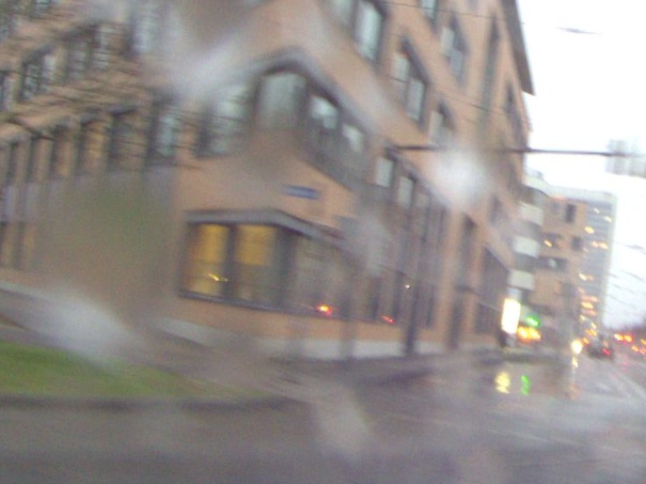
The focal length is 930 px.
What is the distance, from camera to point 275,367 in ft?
66.3

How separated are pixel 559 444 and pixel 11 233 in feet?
113

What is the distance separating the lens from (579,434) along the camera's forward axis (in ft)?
49.0

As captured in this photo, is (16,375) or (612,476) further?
(16,375)

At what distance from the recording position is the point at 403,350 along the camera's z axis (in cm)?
3654

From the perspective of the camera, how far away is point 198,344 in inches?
918

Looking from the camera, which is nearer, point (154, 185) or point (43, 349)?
point (43, 349)

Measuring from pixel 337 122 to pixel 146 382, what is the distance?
1286 cm

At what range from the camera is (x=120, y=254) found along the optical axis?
98.5 feet

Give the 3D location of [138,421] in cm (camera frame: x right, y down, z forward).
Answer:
(-207, 200, 1107)

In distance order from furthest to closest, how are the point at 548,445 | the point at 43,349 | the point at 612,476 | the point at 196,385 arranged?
the point at 43,349 → the point at 196,385 → the point at 548,445 → the point at 612,476

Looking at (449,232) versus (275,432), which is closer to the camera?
(275,432)

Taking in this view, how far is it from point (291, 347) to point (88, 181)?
1445 cm

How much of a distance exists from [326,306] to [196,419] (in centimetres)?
1338

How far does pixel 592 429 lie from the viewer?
16.2 meters

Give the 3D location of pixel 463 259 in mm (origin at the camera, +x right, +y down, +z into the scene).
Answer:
(8100, 931, 53615)

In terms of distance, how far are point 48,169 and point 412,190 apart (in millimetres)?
14488

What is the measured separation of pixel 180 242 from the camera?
1026 inches

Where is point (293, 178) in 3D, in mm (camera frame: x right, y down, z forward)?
(-593, -1368, 21823)

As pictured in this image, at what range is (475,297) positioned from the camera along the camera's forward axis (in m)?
56.4

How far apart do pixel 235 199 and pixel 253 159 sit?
1.15 metres

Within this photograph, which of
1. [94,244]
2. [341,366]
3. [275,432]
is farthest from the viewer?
[94,244]

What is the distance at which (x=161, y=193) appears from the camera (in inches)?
1115
